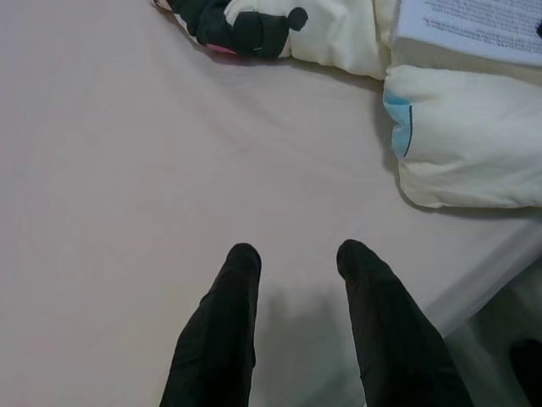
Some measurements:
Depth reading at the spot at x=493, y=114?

20.1 cm.

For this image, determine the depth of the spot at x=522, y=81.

20.3 cm.

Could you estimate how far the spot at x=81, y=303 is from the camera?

27.5 cm.

